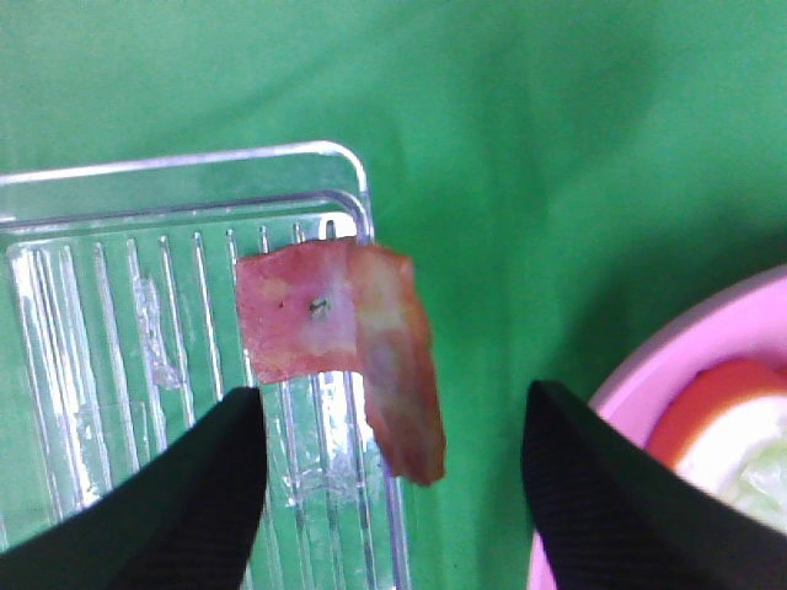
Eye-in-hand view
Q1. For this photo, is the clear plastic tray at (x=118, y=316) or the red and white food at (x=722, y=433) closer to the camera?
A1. The red and white food.

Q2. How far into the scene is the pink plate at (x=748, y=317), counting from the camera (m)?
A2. 0.171 m.

